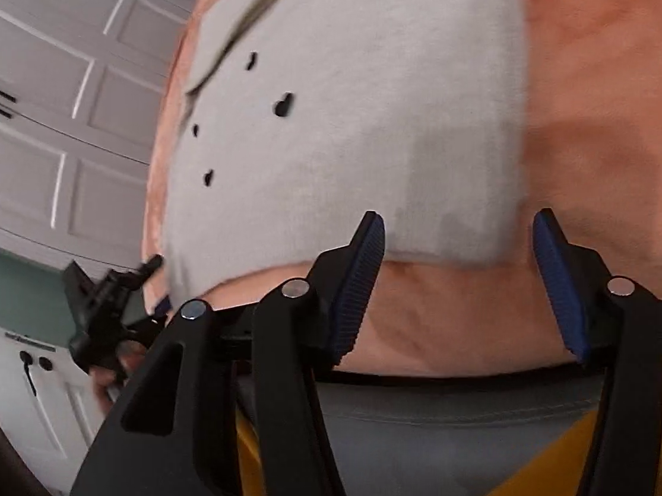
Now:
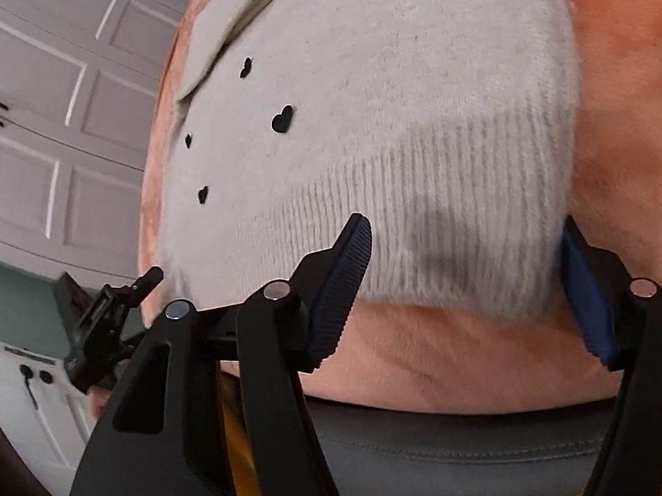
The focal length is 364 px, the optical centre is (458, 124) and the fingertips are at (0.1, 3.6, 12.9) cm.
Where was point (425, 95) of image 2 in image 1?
[403, 80]
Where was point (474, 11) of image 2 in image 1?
[447, 8]
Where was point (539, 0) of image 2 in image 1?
out of view
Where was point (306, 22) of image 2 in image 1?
[305, 20]
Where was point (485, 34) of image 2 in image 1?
[454, 28]
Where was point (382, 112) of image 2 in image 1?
[367, 95]
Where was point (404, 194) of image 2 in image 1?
[382, 162]
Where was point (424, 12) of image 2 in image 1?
[406, 10]
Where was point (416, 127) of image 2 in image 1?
[395, 108]
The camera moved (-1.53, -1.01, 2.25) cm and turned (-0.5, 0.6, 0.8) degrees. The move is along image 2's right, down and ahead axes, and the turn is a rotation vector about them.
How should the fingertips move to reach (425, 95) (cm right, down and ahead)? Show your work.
Same point in image 1: (403, 80)
Lens distortion: small
Without the rotation = (403, 80) rotated by (0.5, -0.6, -0.8) degrees = (398, 77)
Shift in x = 398 - 425 = -27 px
Pixels from centre = 398 - 458 = -60 px
Depth = (focal length · move right - pixels from centre · move ahead) / shift = (364 · (-1.53) - (-60) · 2.25) / (-27) = (-556.92 - (-135)) / (-27) = -421.92 / (-27) = 15.6 cm
Right of the camera = (x - centre x) · depth / focal length = (425 - 458) · 15.6 / 364 = -1.4 cm
Down from the camera = (y - centre y) · depth / focal length = (95 - 124) · 15.6 / 364 = -1.2 cm
Offset = (right, down, depth) - fingertips = (-1.4, -1.2, 15.6) - (0.1, 3.6, 12.9) = (-1.5, -4.8, 2.7) cm
Would closing now pinch that exact spot? no
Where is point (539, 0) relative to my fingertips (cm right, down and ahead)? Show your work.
Same point in image 1: out of view, so can't triangulate
Depth by eye ≈ 13.1 cm
Right of the camera ≈ 3.1 cm
Down from the camera ≈ -4.7 cm
Offset = (right, down, depth) - fingertips = (3.1, -4.7, 13.1) - (0.1, 3.6, 12.9) = (3.0, -8.3, 0.2) cm
Would closing now pinch that exact spot? no
